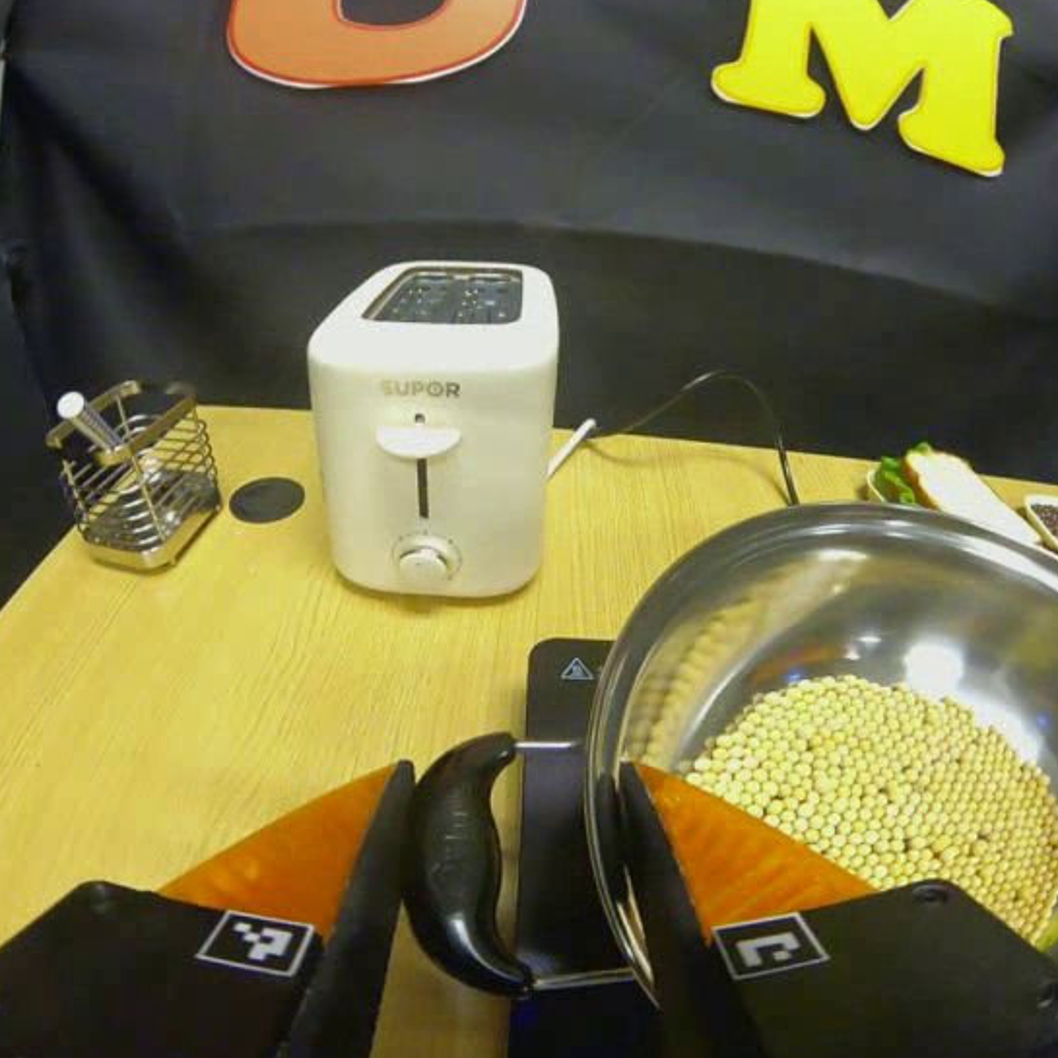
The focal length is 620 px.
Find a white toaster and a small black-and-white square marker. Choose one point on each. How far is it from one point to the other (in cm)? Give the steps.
White toaster: pixel (431, 354), depth: about 25.4 cm
Small black-and-white square marker: pixel (259, 942), depth: about 6.1 cm
Difference in the image plane: about 14.6 cm
Depth difference = 25.4 - 6.1 = 19.3 cm
Straight-line distance = sqrt(difference in the image plane^2 + depth difference^2) = sqrt(14.6^2 + 19.3^2) = 24.2 cm
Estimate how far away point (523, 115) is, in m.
0.42
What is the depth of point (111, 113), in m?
0.36
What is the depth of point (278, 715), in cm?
25.7
